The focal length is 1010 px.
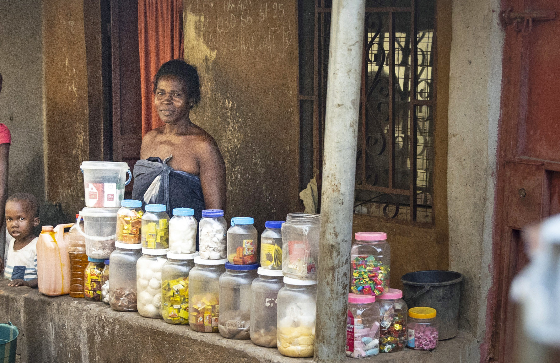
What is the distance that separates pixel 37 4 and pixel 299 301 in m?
4.56

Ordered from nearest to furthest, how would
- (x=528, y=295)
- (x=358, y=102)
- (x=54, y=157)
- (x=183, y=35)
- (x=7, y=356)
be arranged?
(x=528, y=295) < (x=358, y=102) < (x=7, y=356) < (x=183, y=35) < (x=54, y=157)

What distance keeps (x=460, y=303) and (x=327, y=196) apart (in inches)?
40.8

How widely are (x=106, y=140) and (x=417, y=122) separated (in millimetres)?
3229

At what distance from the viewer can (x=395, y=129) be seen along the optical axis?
5397 mm

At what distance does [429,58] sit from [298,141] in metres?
1.11

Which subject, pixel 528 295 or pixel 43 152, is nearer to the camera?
pixel 528 295

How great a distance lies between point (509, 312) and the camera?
471cm

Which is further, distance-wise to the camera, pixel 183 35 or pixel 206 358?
pixel 183 35

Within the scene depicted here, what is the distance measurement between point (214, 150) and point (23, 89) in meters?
3.00

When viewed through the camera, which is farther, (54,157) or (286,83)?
(54,157)

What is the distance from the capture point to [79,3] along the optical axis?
765 centimetres

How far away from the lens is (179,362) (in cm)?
490

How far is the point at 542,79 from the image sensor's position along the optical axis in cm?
455

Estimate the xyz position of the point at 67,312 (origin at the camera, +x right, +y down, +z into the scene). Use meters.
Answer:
(-1.18, 0.73, 5.57)

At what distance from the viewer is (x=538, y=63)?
4.56 meters

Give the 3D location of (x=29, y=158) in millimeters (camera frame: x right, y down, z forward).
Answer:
(-2015, -184, 8167)

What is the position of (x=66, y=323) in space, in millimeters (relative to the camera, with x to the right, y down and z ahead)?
(-1189, 792, 5593)

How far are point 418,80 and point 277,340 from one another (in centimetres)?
161

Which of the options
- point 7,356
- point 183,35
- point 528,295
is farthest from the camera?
point 183,35

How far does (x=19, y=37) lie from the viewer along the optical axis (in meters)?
8.05

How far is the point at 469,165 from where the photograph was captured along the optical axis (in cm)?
477

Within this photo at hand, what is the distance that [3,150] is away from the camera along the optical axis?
6.44m
